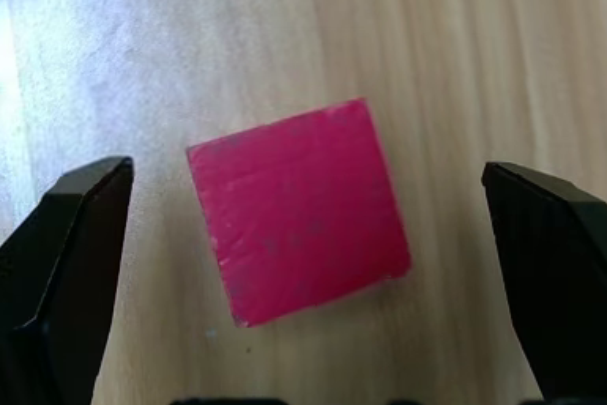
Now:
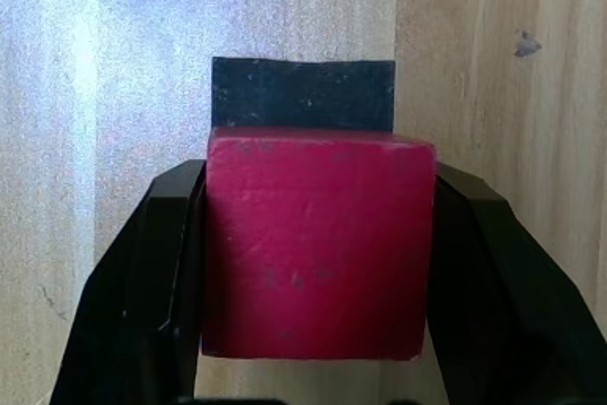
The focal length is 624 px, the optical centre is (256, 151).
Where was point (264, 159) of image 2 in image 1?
moved
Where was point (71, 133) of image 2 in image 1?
out of view
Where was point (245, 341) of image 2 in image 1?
moved
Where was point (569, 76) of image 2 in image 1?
out of view
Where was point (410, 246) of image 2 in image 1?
moved
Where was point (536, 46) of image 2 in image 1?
out of view
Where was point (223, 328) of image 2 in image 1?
on the gripper
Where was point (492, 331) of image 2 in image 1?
on the gripper
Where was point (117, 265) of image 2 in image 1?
on the gripper
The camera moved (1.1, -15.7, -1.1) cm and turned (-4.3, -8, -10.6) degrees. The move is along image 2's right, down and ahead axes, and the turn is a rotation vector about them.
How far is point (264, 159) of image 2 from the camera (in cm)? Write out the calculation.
In image 1: it moved, so can't triangulate
Depth ≈ 11.4 cm
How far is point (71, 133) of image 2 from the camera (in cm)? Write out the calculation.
In image 1: out of view, so can't triangulate
Depth ≈ 17.8 cm
